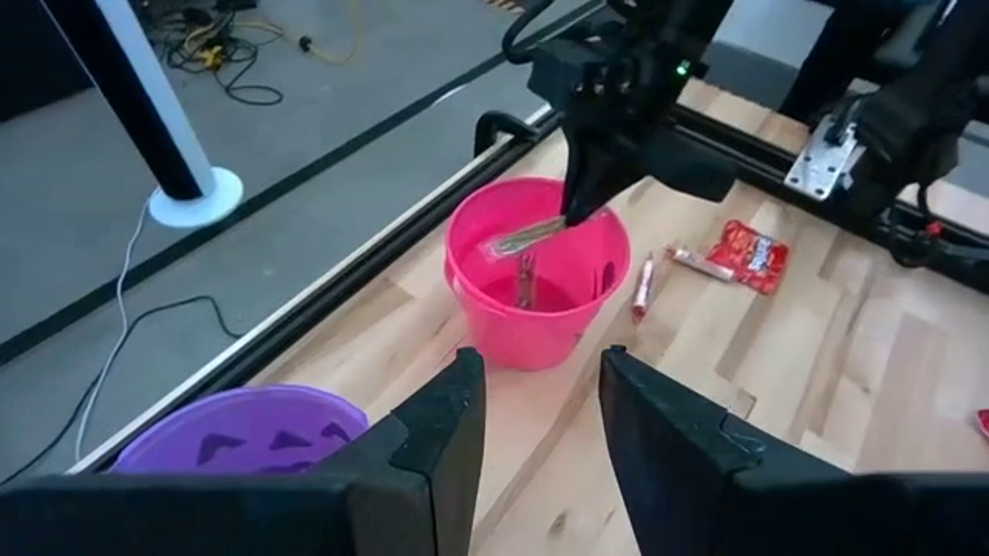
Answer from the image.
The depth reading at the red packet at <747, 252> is 54.9 centimeters.
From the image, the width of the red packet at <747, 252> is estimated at 7.0 centimeters.
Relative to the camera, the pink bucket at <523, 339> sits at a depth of 39.0 centimeters.
